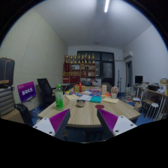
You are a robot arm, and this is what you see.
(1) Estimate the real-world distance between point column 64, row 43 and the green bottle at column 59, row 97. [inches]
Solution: Straight line: 143.5 in.
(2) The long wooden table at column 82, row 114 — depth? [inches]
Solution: Somewhere near 17.5 in.
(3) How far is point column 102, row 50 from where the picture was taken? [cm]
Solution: 357.8 cm.
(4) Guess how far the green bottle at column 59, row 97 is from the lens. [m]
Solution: That's 0.457 m.
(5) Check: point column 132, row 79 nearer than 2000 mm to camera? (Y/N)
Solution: N
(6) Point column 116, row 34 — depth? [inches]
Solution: Maybe 77.8 in.
